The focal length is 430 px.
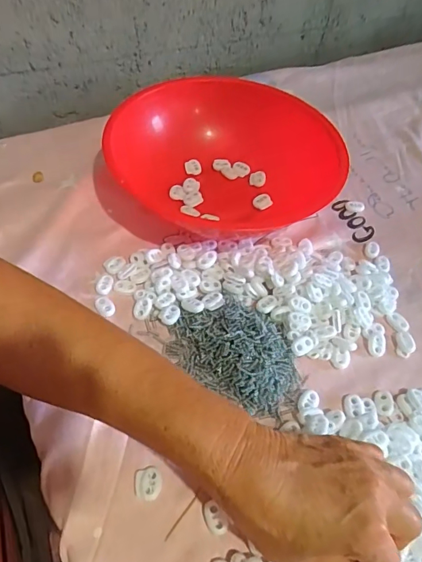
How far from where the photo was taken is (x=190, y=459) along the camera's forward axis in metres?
0.25

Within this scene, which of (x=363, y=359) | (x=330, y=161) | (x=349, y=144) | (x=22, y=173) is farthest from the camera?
(x=349, y=144)

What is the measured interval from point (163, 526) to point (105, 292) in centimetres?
20.5

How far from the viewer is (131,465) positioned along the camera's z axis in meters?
0.33

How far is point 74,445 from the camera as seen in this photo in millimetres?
321

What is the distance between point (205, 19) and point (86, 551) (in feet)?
2.78

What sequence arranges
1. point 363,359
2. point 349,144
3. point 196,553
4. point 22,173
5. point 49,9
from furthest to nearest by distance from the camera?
point 49,9 > point 349,144 > point 22,173 > point 363,359 > point 196,553

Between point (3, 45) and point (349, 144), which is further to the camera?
point (3, 45)

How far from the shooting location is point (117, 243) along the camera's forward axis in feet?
1.48

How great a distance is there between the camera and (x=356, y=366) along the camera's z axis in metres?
0.39

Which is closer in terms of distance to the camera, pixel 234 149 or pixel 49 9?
pixel 234 149

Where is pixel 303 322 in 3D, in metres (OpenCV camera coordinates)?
(0.086, 0.038, 0.404)

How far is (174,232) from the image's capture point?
0.47 m

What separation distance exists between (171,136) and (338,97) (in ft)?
0.99

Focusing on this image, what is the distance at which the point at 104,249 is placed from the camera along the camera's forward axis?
0.45 metres

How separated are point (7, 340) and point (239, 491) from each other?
0.17m

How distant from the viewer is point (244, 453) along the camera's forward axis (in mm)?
255

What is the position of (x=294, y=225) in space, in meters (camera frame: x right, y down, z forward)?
(0.094, -0.063, 0.488)

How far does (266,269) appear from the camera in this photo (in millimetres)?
421

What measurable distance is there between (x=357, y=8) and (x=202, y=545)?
105.3 cm

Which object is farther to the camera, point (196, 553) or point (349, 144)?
point (349, 144)

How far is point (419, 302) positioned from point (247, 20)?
2.234ft

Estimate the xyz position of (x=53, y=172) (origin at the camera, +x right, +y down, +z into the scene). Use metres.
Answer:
(-0.186, -0.129, 0.506)
